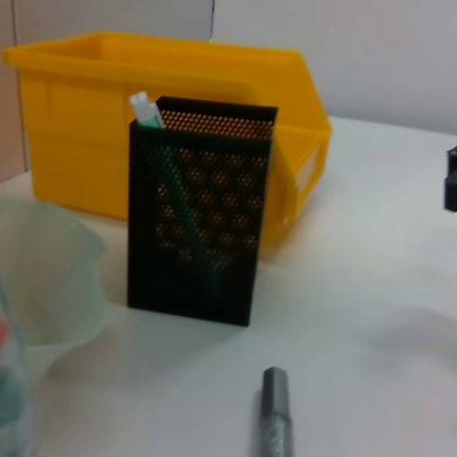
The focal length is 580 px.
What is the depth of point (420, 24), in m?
0.721
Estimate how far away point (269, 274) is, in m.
0.382
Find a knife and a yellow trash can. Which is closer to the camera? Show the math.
Knife: pixel (273, 419), depth ≈ 24.4 cm
Yellow trash can: pixel (79, 124), depth ≈ 41.8 cm
Depths: 24.4 < 41.8
Answer: knife
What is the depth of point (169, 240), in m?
0.314
